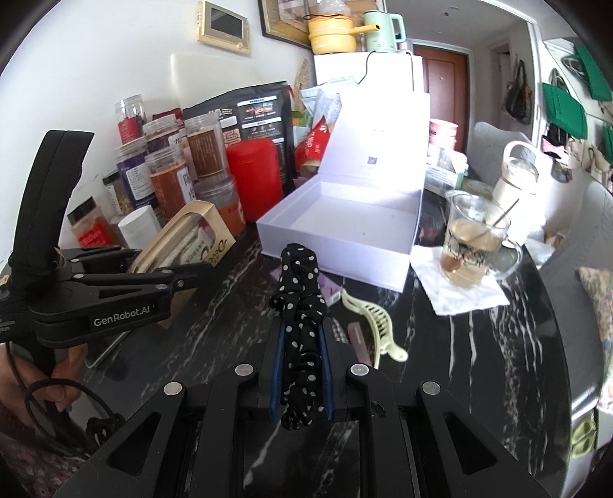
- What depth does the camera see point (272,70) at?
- ~0.679 m
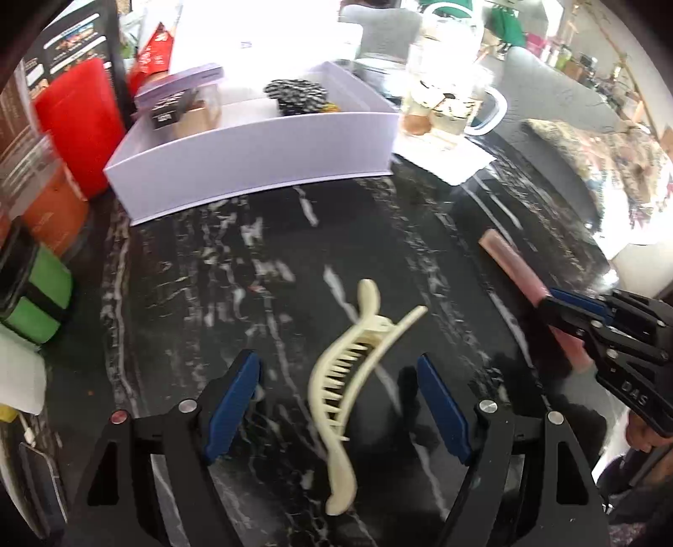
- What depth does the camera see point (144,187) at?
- ~0.139 m
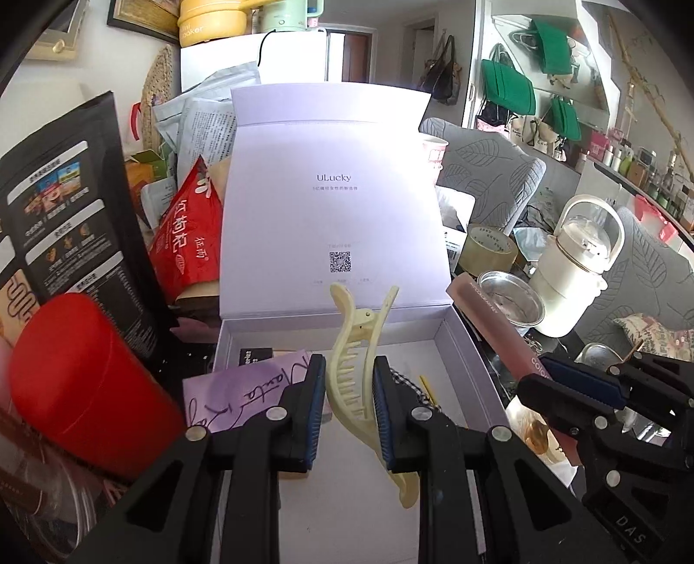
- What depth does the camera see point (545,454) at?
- ~0.161 m
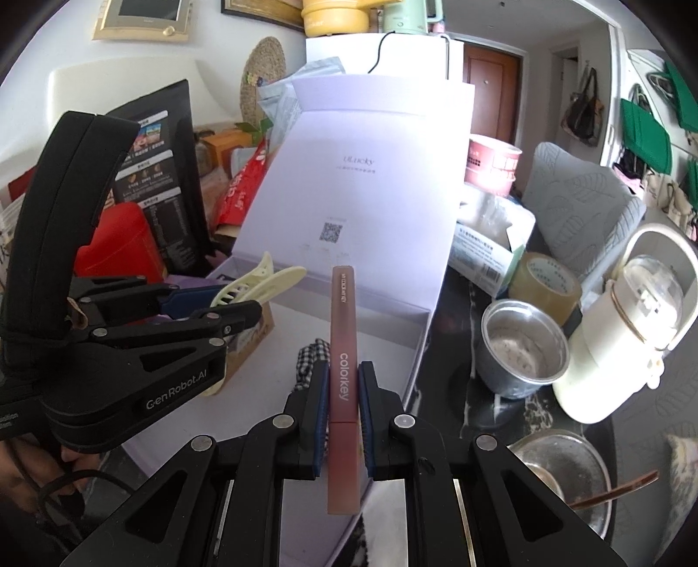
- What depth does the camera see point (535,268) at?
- ~0.296 m
